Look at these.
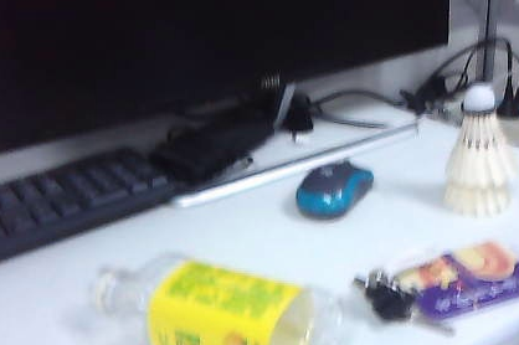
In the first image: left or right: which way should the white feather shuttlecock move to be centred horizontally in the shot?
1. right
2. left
2.

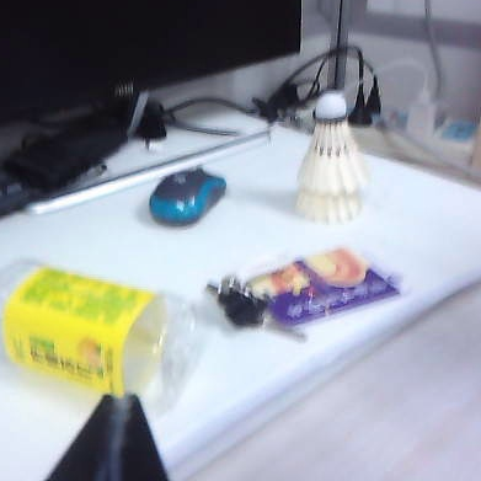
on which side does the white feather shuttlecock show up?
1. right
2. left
1.

